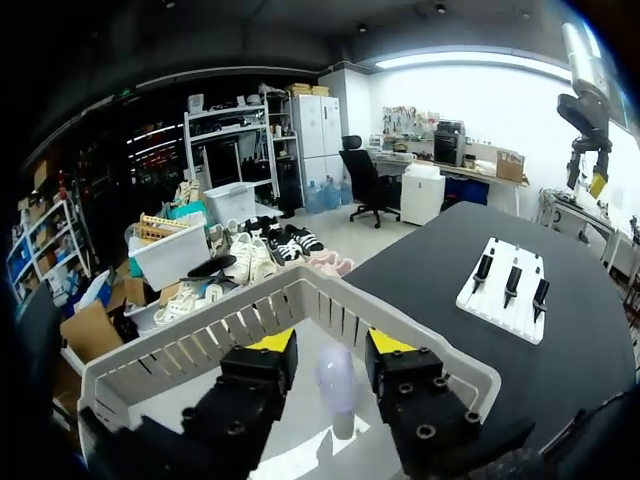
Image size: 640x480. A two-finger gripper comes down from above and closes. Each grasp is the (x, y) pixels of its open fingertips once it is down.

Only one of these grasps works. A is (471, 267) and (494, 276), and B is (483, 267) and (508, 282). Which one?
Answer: A

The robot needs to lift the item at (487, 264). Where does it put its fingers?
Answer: [[470, 270], [491, 280]]

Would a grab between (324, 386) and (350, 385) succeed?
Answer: No

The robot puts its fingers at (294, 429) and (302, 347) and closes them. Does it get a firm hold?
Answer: No

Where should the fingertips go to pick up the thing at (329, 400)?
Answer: [[308, 385], [366, 384]]

